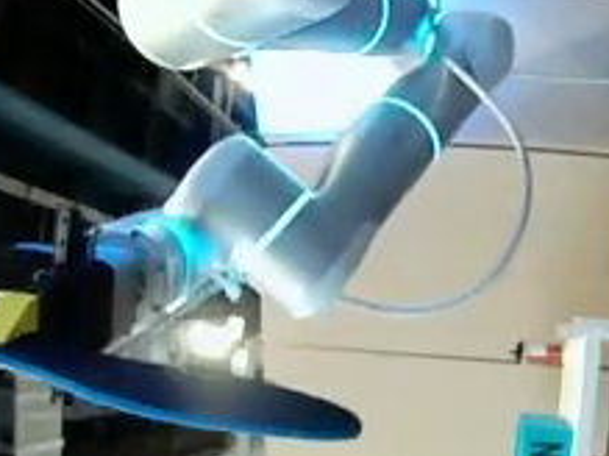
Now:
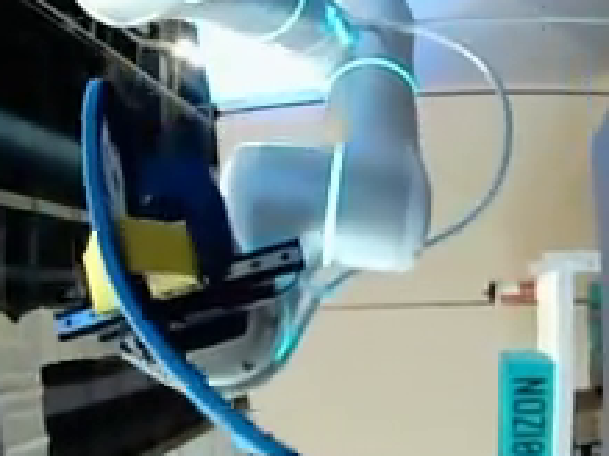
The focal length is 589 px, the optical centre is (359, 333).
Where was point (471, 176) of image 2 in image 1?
[510, 232]
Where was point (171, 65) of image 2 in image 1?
[225, 87]
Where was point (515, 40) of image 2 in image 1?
[563, 98]
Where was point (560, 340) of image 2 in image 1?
[581, 407]
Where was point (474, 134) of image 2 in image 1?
[516, 190]
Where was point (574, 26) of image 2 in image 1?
out of view
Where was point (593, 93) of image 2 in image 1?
out of view
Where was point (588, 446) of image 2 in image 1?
out of view
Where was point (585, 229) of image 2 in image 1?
out of view
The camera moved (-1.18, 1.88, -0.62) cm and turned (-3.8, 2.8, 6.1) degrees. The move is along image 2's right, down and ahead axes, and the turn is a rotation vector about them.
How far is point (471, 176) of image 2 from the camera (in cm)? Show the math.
Match in image 1: (510, 232)
Lens distortion: too large to triangulate
Depth by eye ≈ 213.2 cm
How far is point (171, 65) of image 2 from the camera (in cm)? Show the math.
Match in image 1: (225, 87)
Lens distortion: too large to triangulate
Depth by eye ≈ 606.5 cm
